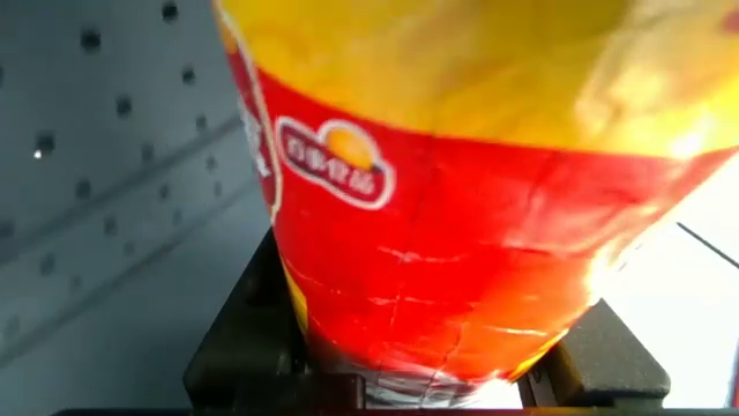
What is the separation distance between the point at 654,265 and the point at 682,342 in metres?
0.046

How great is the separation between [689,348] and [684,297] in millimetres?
32

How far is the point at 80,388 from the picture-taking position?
149 mm

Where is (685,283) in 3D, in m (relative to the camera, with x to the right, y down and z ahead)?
(0.198, 0.042, 0.234)

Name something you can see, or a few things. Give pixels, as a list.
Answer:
- can (462,231)

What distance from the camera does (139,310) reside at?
162mm

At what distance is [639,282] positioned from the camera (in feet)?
0.743

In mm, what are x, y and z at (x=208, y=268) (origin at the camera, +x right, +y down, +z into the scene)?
(-71, 24, 174)

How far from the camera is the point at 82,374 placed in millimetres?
150

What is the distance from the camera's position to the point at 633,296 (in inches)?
8.67

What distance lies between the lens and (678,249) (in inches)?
9.74

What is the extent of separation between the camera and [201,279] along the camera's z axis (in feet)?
0.566

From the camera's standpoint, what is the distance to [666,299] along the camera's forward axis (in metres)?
0.225
